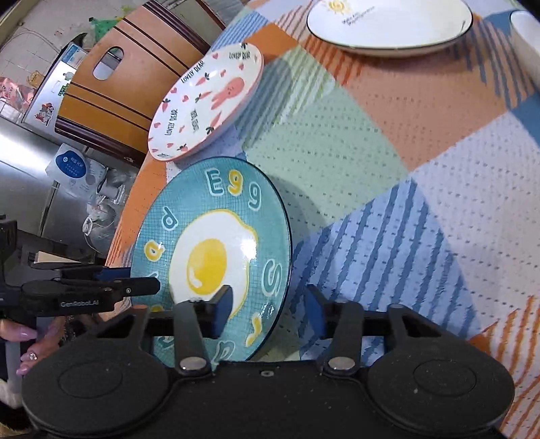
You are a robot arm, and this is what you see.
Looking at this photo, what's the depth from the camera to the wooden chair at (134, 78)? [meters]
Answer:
About 0.46 m from the camera.
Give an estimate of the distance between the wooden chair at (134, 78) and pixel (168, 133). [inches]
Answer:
Best guess: 12 in.
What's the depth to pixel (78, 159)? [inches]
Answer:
Pixel (78, 159) sits about 46 in away.
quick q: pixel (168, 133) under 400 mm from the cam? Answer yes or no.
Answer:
Yes
